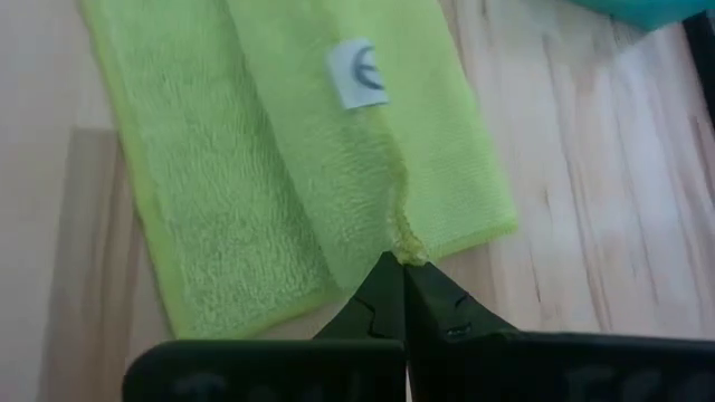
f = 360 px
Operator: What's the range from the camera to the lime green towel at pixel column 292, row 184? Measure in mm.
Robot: The camera is 135 millimetres from the lime green towel at pixel column 292, row 184.
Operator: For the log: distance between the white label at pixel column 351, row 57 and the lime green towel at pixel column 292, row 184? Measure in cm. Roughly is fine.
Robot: Roughly 5 centimetres in a straight line.
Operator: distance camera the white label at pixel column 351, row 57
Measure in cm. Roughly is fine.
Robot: I'd estimate 13 centimetres.
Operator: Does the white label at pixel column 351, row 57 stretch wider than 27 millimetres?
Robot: No
